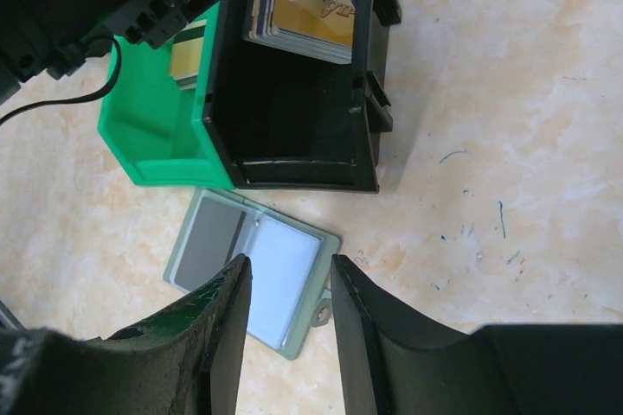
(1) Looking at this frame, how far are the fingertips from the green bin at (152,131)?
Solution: ~26 cm
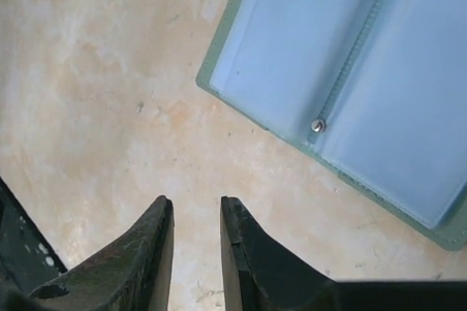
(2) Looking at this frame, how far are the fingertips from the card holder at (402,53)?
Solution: ~11 cm
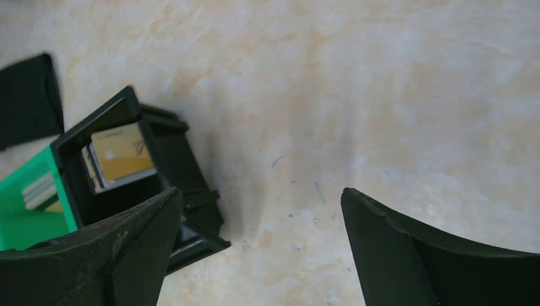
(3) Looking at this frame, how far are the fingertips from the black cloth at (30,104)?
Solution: ~44 cm
